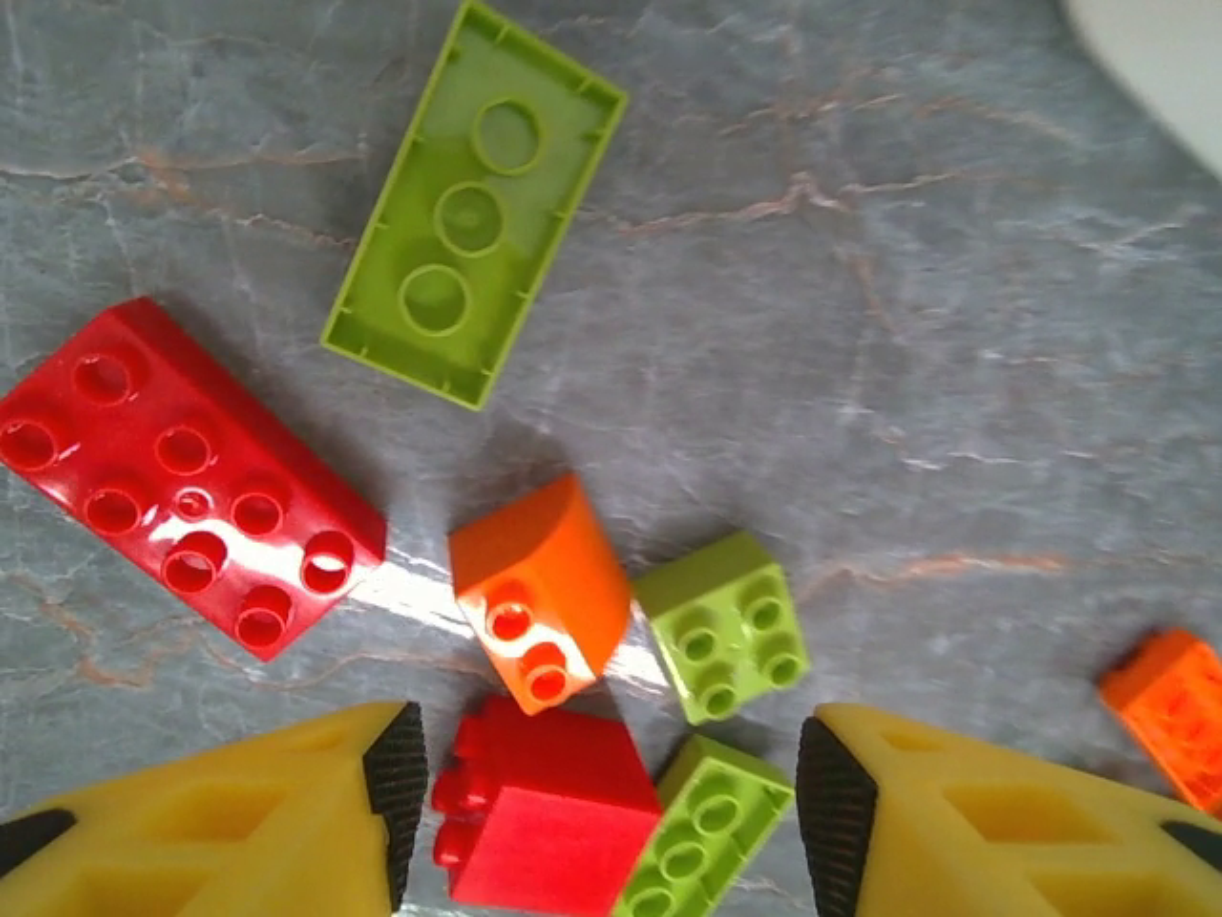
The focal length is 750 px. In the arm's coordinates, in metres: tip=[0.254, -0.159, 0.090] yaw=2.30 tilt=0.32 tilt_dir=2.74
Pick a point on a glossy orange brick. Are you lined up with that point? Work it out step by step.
Glossy orange brick: at (541, 583)
Where the gripper would land: (533, 562)
Offset right in the picture ≈ 0.000 m
Offset up in the picture ≈ -0.004 m
Picture right, in the arm's axes = (cos(yaw), sin(yaw)) = (cos(2.30), sin(2.30)) = (-0.666, 0.746)
Picture up, in the arm's axes = (-sin(yaw), cos(yaw)) = (-0.746, -0.666)
Move = offset right × picture right + offset up × picture up = 0.000 × (-0.666, 0.746) + (-0.004) × (-0.746, -0.666) = (0.003, 0.003) m
Target = tip + move = (0.254, -0.159) + (0.003, 0.003) = (0.257, -0.156) m
Length of the move = √(0.003² + 0.003²) = 0.004 m
Lined up (within 0.02 m)? 0.004 < 0.02, so yes
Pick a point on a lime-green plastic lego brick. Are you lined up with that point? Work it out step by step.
Lime-green plastic lego brick: at (510, 128)
Where the gripper would land: (533, 562)
Offset right in the picture ≈ 0.002 m
Offset up in the picture ≈ 0.077 m
Picture right, in the arm's axes = (cos(yaw), sin(yaw)) = (cos(2.30), sin(2.30)) = (-0.666, 0.746)
Picture up, in the arm's axes = (-sin(yaw), cos(yaw)) = (-0.746, -0.666)
Move = offset right × picture right + offset up × picture up = 0.002 × (-0.666, 0.746) + 0.077 × (-0.746, -0.666) = (-0.059, -0.050) m
Target = tip + move = (0.254, -0.159) + (-0.059, -0.050) = (0.195, -0.209) m
Length of the move = √((-0.059)² + (-0.050)²) = 0.077 m
Lined up (within 0.02 m)? 0.077 ≥ 0.02, so no
